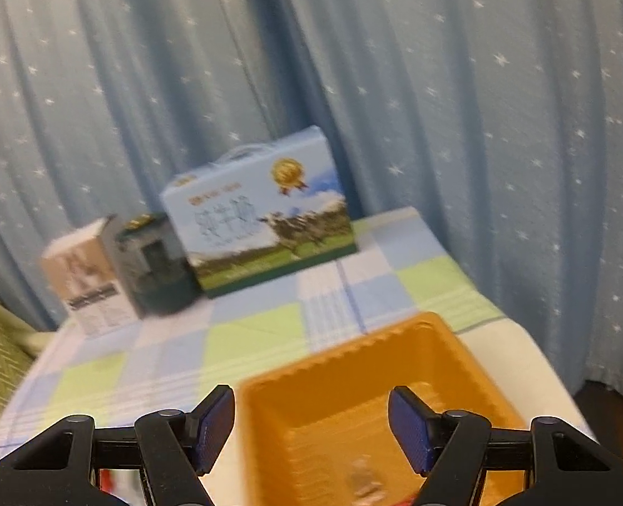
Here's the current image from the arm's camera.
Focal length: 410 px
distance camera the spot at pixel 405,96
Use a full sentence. In camera coordinates, the spot at pixel 405,96 has a depth of 752 mm.
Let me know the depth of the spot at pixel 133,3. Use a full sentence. The spot at pixel 133,3 lies at roughly 747 mm from the camera.
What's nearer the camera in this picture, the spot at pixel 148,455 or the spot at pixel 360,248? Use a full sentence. Between the spot at pixel 148,455 and the spot at pixel 360,248, the one that comes first in depth is the spot at pixel 148,455.
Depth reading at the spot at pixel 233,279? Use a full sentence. Seen from the camera, the spot at pixel 233,279 lies at a depth of 701 mm.
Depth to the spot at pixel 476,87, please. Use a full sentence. The picture puts the spot at pixel 476,87 at a depth of 706 mm.
